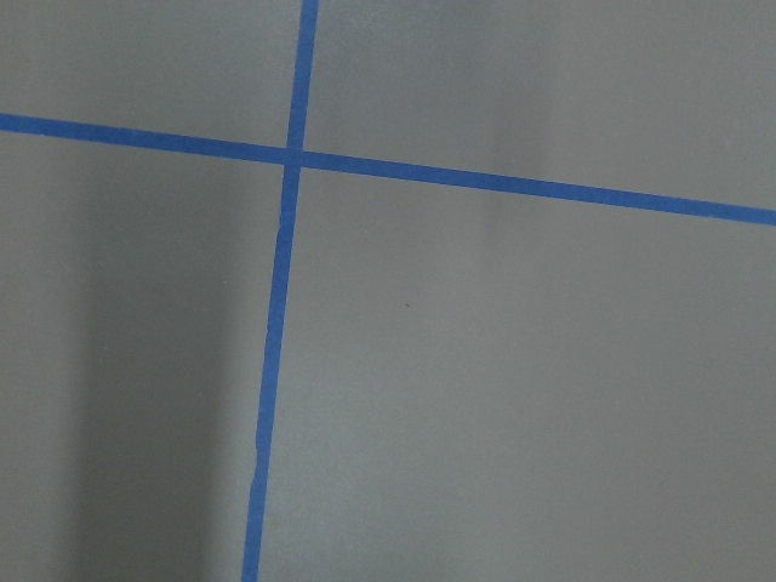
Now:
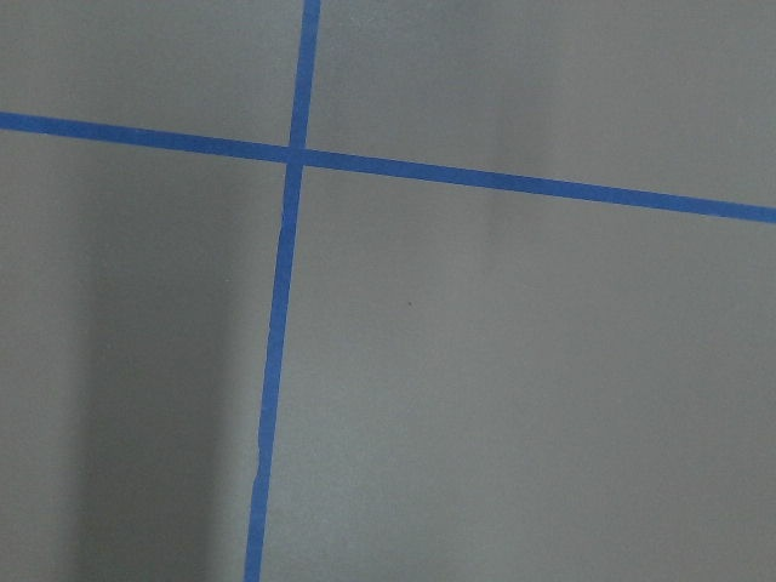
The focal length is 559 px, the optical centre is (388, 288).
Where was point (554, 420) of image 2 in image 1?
[552, 421]
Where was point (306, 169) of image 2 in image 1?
[303, 170]
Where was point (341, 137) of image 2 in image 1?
[339, 139]
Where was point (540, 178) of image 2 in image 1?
[537, 180]
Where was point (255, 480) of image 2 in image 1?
[252, 481]
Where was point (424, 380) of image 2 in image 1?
[422, 381]
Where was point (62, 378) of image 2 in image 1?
[60, 380]
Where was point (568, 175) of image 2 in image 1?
[565, 176]
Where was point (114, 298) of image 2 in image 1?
[112, 300]
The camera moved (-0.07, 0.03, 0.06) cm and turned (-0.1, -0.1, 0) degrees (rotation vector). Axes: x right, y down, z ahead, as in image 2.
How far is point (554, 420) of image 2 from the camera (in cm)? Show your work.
Match in image 1: (552, 421)
Lens distortion: small
Without the rotation = (552, 421) rotated by (0.1, 0.1, 0) degrees = (553, 420)
Disparity in x = 553 - 554 = -1 px, too small to triangulate
Depth by eye: about 37.6 cm
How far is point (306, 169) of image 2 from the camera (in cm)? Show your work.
Match in image 1: (303, 170)
Lens distortion: small
Without the rotation = (303, 170) rotated by (0.1, 0.1, 0) degrees = (304, 169)
Disparity in x = 304 - 306 = -2 px, too small to triangulate
Depth by eye: about 35.1 cm
